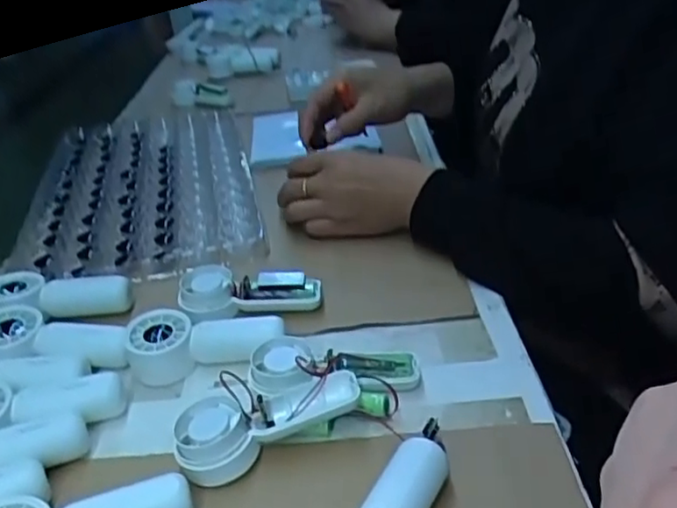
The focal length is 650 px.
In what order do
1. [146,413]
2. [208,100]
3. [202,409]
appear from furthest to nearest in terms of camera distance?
[208,100] → [146,413] → [202,409]

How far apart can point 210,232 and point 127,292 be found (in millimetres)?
110

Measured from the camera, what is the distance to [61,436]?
1.269ft

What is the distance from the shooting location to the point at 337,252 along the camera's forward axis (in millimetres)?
570

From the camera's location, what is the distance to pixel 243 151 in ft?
2.466

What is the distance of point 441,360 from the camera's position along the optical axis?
440mm

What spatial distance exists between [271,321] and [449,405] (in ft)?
0.446

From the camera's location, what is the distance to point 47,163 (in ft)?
2.403

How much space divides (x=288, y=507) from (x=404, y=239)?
269 millimetres

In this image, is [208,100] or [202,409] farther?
[208,100]

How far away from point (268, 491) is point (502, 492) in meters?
0.128

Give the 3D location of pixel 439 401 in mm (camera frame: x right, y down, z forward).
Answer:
(65, 94, 412)

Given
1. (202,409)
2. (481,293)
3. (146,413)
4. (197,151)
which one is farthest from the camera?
(197,151)

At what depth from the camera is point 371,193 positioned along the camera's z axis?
1.840 feet

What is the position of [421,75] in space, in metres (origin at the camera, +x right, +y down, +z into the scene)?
(0.093, -0.200, 0.722)

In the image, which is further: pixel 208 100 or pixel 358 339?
pixel 208 100

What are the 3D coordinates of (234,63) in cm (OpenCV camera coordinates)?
(-17.7, -32.5, 109.8)

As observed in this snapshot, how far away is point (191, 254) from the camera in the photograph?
56.6cm

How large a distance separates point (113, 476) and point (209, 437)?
0.082 metres

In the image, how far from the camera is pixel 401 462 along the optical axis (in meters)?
0.340

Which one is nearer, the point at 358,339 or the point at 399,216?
the point at 358,339

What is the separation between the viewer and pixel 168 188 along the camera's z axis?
688mm

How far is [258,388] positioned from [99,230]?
303 mm
